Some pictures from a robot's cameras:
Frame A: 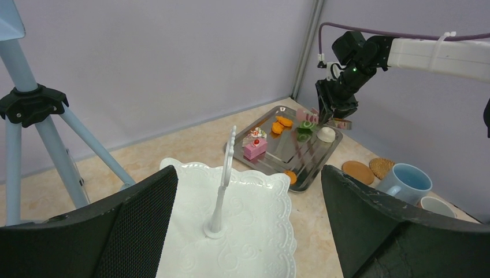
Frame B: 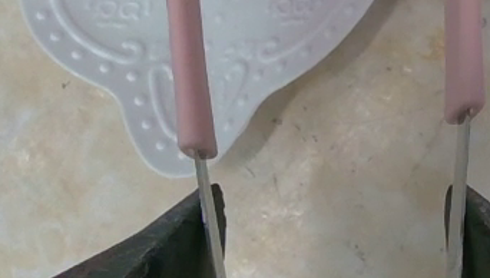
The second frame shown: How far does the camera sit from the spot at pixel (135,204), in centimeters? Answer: I'd estimate 23.3 cm.
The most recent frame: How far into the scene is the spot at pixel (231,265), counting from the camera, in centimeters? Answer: Around 22.2 cm.
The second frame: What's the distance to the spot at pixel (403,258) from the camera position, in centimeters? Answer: The spot at pixel (403,258) sits about 20.4 cm away.
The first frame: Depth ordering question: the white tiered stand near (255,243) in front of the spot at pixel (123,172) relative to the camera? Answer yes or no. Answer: Yes.
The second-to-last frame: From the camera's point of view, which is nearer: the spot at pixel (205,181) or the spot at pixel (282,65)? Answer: Going with the spot at pixel (205,181).
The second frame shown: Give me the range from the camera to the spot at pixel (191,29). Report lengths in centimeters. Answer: Maybe 12.9 cm.
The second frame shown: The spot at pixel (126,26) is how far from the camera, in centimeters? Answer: 22.2 cm.
